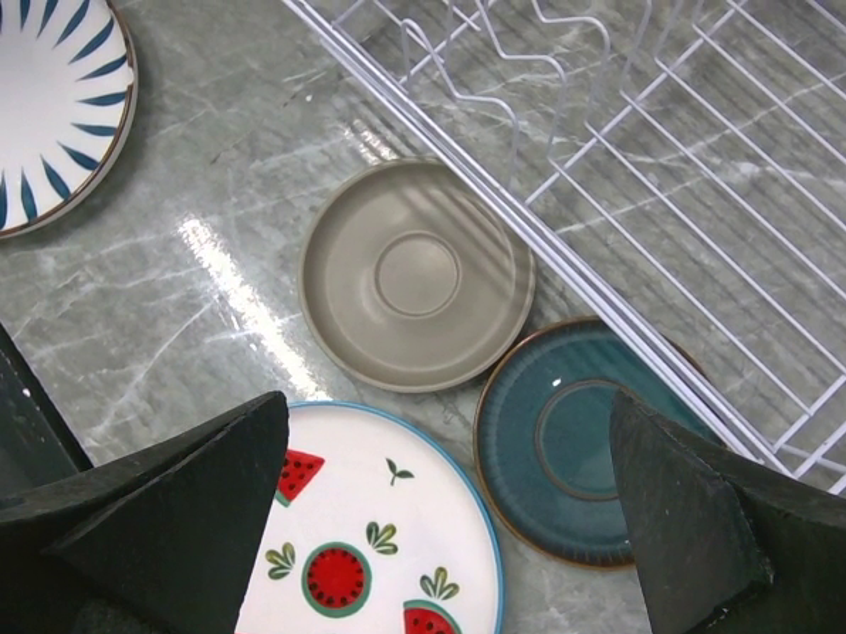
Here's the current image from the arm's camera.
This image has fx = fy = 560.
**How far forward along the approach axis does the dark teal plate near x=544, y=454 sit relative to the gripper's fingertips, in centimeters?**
7.4

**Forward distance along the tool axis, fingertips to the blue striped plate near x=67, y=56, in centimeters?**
31.0

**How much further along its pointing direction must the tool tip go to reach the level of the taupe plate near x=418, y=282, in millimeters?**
167

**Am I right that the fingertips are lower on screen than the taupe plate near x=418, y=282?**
yes

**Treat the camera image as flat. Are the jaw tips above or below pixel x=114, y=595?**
above

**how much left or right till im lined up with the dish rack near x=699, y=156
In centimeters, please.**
14.8 right

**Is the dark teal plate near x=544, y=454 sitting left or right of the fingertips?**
right

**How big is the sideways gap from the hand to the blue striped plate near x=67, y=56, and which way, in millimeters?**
272 left

